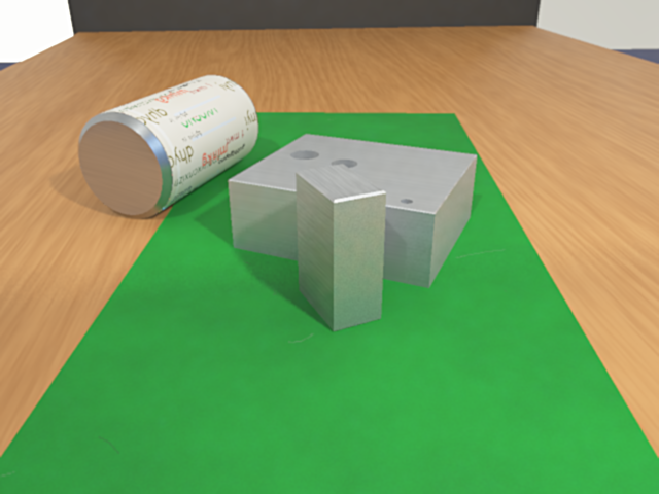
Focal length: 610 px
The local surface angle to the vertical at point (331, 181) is 90°.
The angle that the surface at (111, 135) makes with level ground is 90°.
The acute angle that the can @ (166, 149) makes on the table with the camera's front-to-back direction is 20°.
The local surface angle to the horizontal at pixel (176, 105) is 27°.
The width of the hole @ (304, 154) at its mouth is 0.017m.
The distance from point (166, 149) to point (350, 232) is 0.152m.
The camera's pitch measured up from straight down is 63°.
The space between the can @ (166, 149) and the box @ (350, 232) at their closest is 0.109m.
